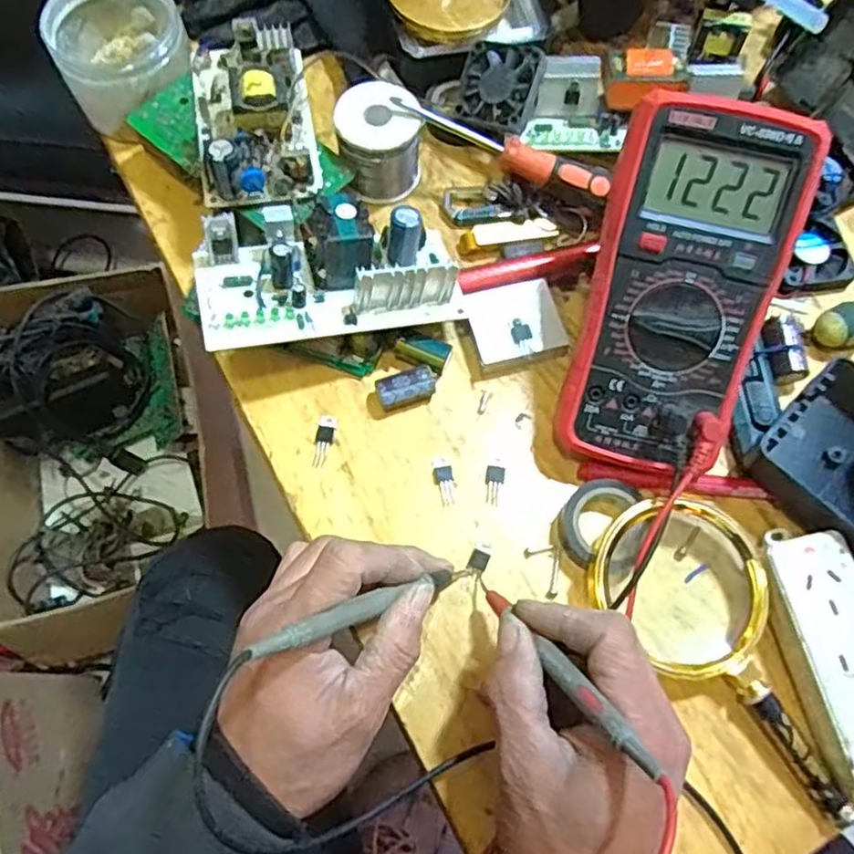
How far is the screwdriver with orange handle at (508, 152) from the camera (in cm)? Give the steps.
Opposite edges: (390, 102), (609, 193)
Real size ≈ 14.6 cm
Size in the image = √((609 − 390)² + (193 − 102)²) = 237 px
Focal length ≈ 710 px
Depth = focal length × real size ÷ size in the image = 710 × 14.6 ÷ 237 = 43.7 cm
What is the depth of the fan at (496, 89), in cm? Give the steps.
Opposite edges: (499, 45), (499, 135)
Real size ≈ 5.7 cm
Size in the image = 135 − 45 = 90 px
Depth = focal length × real size ÷ size in the image = 710 × 5.7 ÷ 90 = 45.0 cm
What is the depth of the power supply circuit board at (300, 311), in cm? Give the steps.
Opposite edges: (196, 297), (455, 264)
Real size ≈ 14.7 cm
Size in the image = √((455 − 196)² + (297 − 264)²) = 261 px
Depth = focal length × real size ÷ size in the image = 710 × 14.7 ÷ 261 = 40.0 cm
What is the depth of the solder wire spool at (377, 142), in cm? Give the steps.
Opposite edges: (377, 80), (377, 204)
Real size ≈ 7.9 cm
Size in the image = 204 − 80 = 124 px
Depth = focal length × real size ÷ size in the image = 710 × 7.9 ÷ 124 = 45.2 cm
